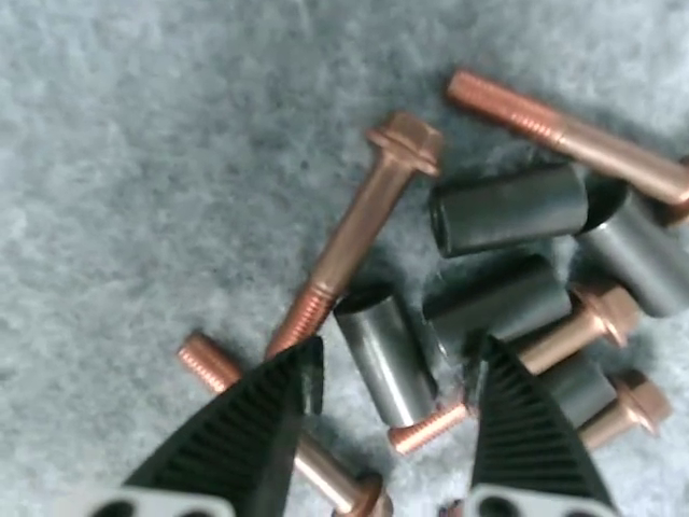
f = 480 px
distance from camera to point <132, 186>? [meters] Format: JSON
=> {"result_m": 0.104}
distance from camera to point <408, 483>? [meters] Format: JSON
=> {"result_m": 0.132}
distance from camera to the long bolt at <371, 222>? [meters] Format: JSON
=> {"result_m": 0.104}
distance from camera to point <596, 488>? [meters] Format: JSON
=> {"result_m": 0.077}
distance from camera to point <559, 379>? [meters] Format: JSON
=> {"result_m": 0.120}
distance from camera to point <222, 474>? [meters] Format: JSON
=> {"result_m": 0.083}
